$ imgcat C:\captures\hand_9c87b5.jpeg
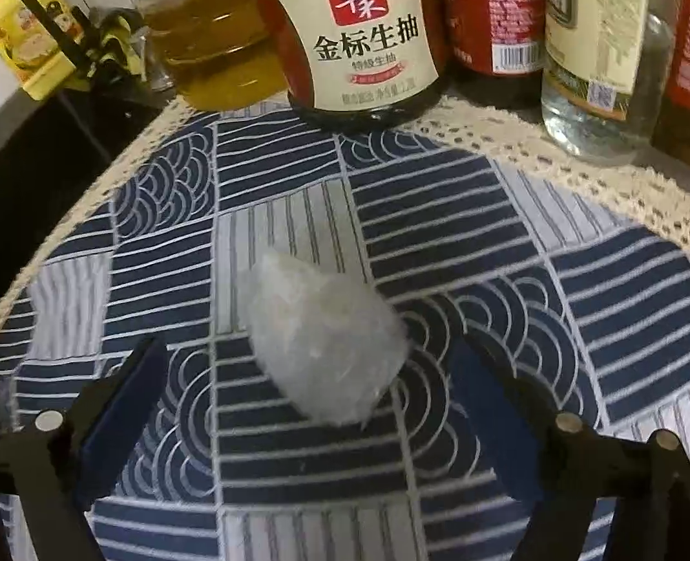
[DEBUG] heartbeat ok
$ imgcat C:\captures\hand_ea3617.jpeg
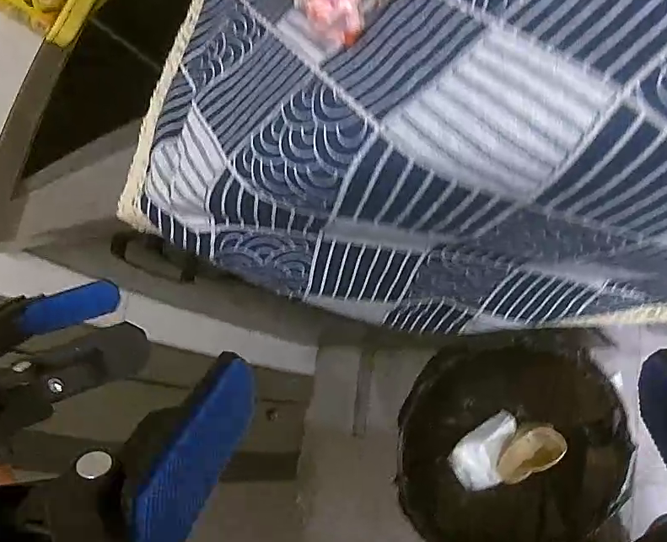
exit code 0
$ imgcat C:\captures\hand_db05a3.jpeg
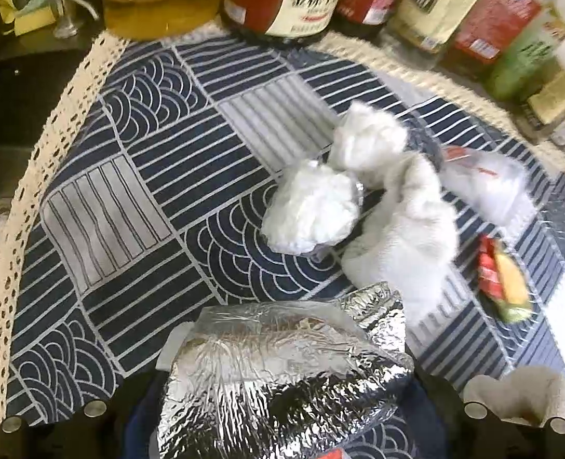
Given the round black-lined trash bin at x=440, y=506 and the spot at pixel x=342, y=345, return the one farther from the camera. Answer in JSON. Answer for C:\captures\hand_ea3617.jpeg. {"estimate": "spot at pixel x=342, y=345"}
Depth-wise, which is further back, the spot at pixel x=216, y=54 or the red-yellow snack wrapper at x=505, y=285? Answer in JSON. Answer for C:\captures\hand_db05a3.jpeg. {"estimate": "spot at pixel x=216, y=54"}
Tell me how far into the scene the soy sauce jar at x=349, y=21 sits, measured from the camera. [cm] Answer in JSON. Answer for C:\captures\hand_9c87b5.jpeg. {"estimate_cm": 14.9}
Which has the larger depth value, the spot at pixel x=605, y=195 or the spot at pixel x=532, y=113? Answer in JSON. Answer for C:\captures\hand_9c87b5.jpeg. {"estimate": "spot at pixel x=532, y=113"}
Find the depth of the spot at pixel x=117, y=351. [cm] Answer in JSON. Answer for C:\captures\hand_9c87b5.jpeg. {"estimate_cm": 17.8}
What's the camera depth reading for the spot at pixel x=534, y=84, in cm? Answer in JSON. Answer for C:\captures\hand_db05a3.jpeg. {"estimate_cm": 25.6}
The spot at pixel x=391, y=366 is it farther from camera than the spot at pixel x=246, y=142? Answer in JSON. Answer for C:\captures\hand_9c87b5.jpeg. {"estimate": false}
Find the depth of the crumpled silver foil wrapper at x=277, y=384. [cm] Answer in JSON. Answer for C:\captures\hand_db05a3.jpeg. {"estimate_cm": 8.5}
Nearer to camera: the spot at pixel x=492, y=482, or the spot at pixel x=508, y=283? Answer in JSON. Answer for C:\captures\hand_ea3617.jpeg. {"estimate": "spot at pixel x=508, y=283"}
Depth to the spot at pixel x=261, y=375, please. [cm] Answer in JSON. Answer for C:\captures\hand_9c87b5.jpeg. {"estimate_cm": 15.7}
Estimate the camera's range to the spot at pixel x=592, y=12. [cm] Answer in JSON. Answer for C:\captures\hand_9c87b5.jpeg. {"estimate_cm": 10.1}
